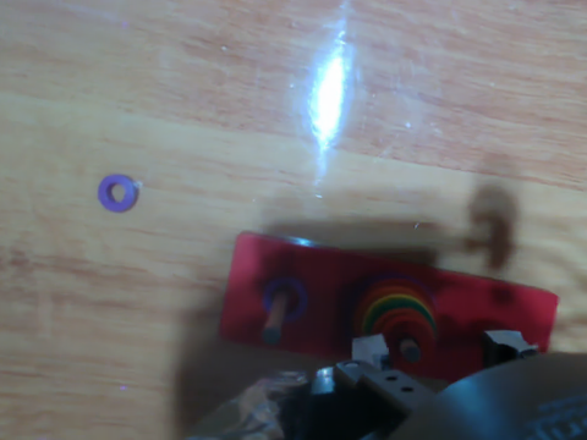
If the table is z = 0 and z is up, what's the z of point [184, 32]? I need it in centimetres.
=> 0.0 centimetres.
